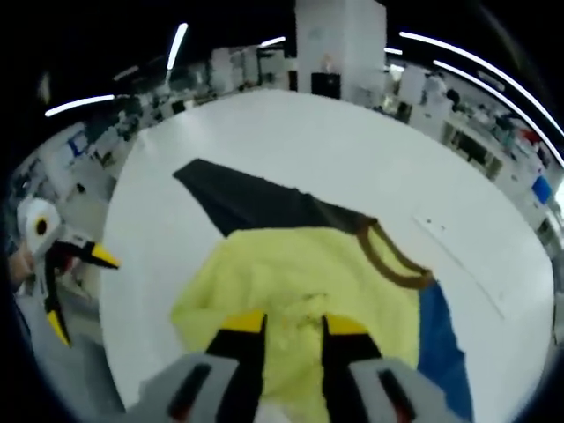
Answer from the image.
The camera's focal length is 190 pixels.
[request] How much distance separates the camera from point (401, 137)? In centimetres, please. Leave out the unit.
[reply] 54.5
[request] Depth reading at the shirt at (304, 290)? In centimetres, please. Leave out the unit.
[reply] 20.9
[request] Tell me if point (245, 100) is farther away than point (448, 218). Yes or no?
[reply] yes
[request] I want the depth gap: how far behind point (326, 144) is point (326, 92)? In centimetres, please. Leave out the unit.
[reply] 145.0
